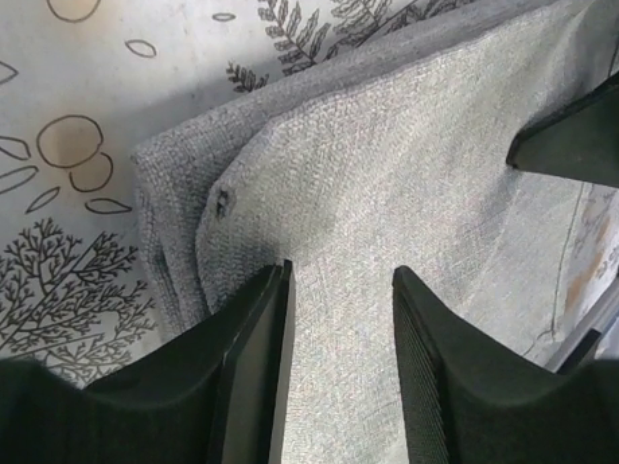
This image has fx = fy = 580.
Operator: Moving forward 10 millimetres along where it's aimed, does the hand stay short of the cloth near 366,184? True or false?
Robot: True.
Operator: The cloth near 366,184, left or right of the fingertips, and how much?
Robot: 7 millimetres to the right.
